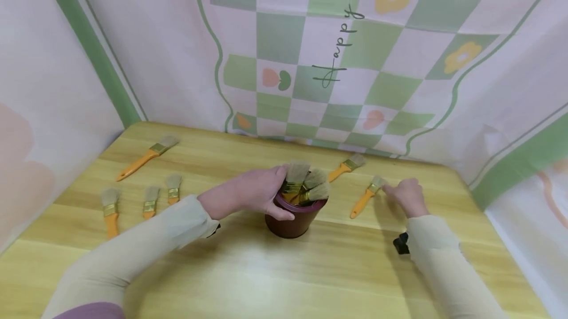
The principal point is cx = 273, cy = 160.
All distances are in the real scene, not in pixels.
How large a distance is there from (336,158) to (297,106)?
219 millimetres

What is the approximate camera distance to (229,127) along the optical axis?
65.1 cm

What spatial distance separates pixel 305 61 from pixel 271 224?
0.377 metres

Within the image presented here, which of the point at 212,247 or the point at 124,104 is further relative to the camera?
the point at 124,104

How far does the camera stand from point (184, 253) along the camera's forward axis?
40.8cm

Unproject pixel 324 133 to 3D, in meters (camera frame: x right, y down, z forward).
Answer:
(0.141, -0.081, 0.583)

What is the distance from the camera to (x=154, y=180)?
1.652ft

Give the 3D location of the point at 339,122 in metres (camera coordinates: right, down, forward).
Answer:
(0.168, -0.104, 0.540)

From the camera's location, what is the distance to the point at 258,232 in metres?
0.450

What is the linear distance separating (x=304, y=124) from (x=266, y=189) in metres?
0.290

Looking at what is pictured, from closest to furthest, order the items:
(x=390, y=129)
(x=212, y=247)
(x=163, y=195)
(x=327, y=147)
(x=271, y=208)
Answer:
(x=271, y=208) → (x=212, y=247) → (x=163, y=195) → (x=390, y=129) → (x=327, y=147)

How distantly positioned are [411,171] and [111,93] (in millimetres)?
846

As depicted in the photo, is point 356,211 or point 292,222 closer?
point 292,222

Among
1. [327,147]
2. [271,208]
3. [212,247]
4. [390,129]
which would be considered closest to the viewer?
[271,208]

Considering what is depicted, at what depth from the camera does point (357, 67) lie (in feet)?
1.391

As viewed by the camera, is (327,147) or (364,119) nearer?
(364,119)

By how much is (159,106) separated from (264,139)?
0.321 m

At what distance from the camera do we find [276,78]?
1.498ft

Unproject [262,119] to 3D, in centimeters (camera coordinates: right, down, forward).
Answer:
(-2.9, -12.0, 58.1)

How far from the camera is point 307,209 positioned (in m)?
0.357

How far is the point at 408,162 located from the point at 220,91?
1.994 feet

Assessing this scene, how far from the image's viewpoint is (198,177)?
52.6 cm

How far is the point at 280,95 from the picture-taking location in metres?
0.493
